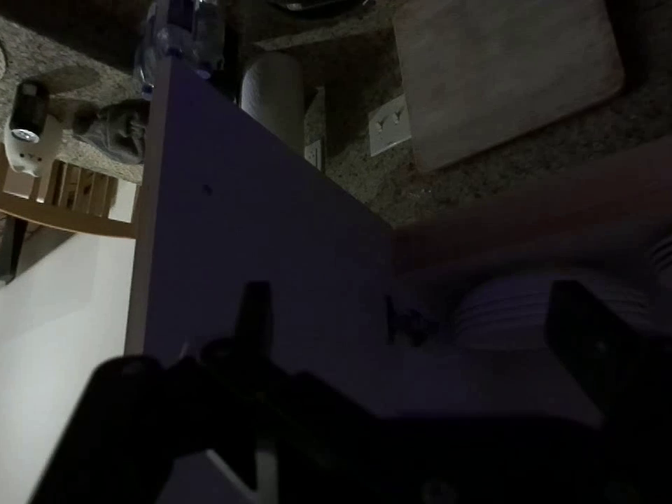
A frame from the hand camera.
nearer the camera, the surface at (x=19, y=387) or the surface at (x=284, y=239): surface at (x=284, y=239)
the surface at (x=20, y=404) vs the surface at (x=502, y=60) nearer: surface at (x=502, y=60)
the surface at (x=196, y=467) distance to camera (cm): 32
